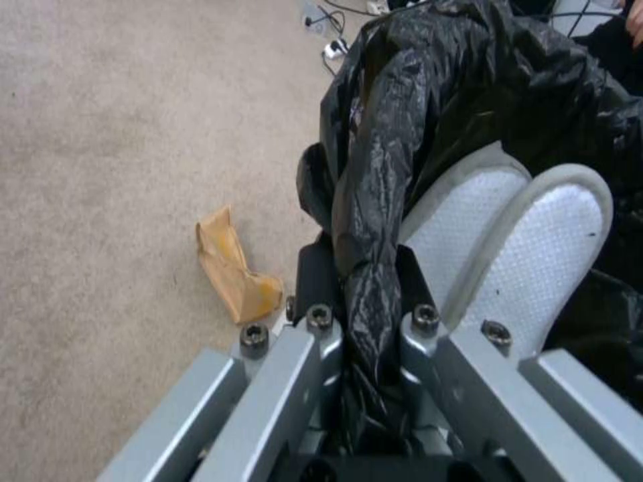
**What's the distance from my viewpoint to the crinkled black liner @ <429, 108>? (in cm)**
I'd say 12.6 cm.

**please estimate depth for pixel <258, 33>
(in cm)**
Roughly 144.7 cm.

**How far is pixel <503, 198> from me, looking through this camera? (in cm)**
Approximately 18.0 cm.

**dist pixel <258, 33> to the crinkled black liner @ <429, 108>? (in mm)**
Around 1508 mm, point to point.

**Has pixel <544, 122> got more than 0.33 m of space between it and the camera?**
no

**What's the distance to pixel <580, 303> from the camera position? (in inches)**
Somewhere near 8.4 in.

